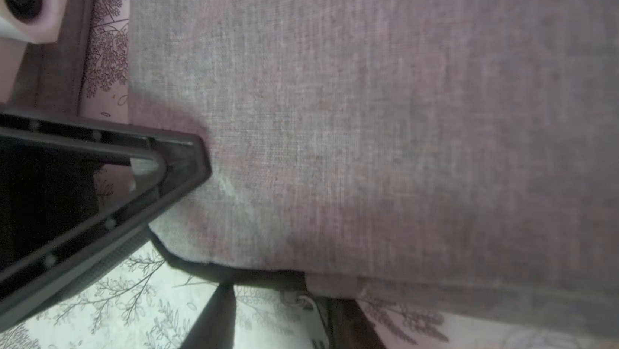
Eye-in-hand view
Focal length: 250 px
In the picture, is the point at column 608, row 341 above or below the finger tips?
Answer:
below
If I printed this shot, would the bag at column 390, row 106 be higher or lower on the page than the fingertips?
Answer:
higher
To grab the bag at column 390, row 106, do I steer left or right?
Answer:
right
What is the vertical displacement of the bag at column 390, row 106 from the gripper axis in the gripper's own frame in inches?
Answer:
2.6 inches up
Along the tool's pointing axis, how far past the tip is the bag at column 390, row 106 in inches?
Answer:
about 0.3 inches
